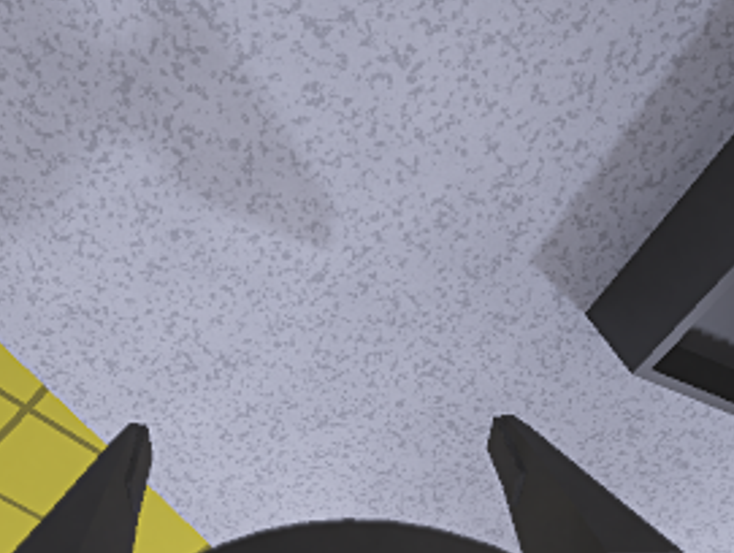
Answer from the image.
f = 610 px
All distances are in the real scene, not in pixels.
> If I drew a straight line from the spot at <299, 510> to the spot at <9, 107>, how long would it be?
About 16.8 cm, straight-line.
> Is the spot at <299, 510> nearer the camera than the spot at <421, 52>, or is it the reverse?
That's the spot at <421, 52>.
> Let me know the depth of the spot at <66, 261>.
16.6 cm.
